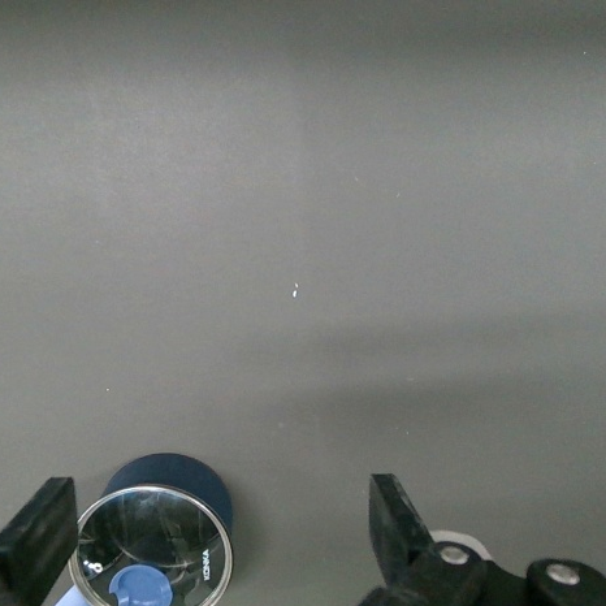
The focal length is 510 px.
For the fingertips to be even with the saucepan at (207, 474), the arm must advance 41 cm.
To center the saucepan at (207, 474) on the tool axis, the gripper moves 5 cm left and 16 cm down.
